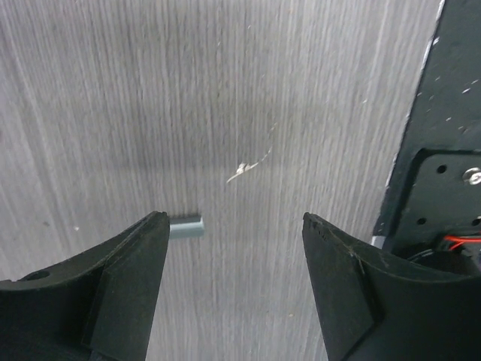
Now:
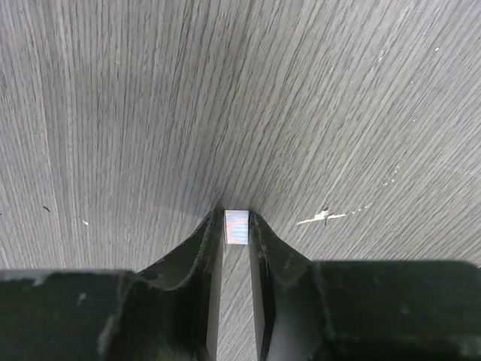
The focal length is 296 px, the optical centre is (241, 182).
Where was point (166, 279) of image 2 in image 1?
on the gripper
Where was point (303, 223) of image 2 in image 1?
[231, 180]
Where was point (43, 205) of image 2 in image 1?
[43, 221]
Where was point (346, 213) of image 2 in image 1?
[258, 162]
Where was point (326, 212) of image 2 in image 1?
[243, 164]
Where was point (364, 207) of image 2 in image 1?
[268, 152]
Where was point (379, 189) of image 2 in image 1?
[270, 133]
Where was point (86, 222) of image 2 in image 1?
[77, 228]
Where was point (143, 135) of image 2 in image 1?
[95, 142]
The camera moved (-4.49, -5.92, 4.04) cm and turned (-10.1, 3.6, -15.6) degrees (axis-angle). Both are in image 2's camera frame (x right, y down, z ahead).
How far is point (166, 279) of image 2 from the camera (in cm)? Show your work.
Same point in image 1: it moves with the camera, so can't triangulate
Depth by eye ≈ 4.0 cm
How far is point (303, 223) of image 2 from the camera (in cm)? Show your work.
Same point in image 1: (231, 180)
Lens distortion: small
Corrected for the turn = (231, 180) rotated by (10.1, -3.6, 15.6) degrees = (220, 122)
Parallax in y = 122 - 223 = -101 px
Pixels from centre = 122 - 182 = -60 px
Depth = (focal length × move down - pixels from centre × move ahead) / parallax = (296 × (-5.92) - (-60) × 4.04) / (-101) = (-1752.32 - (-242.4)) / (-101) = -1509.92 / (-101) = 14.9 cm
